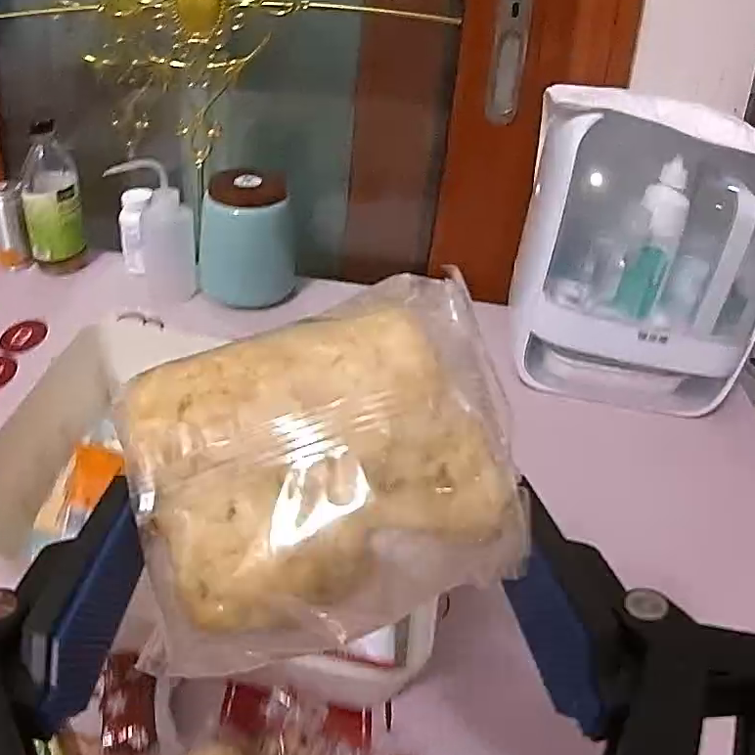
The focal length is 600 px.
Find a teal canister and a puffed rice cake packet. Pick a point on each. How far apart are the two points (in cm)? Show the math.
Teal canister: pixel (246, 241), depth ≈ 62.4 cm
Puffed rice cake packet: pixel (318, 466), depth ≈ 10.1 cm
Gap across the image ≈ 13.7 cm
Depth gap = 62.4 - 10.1 = 52.3 cm
Straight-line distance = sqrt(gap across the image^2 + depth gap^2) = sqrt(13.7^2 + 52.3^2) = 54.1 cm
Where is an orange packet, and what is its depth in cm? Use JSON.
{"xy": [88, 475], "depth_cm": 37.6}
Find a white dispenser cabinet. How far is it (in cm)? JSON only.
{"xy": [660, 250], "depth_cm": 49.0}
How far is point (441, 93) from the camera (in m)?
0.62
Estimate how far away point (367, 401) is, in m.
0.11
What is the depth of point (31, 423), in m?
0.41
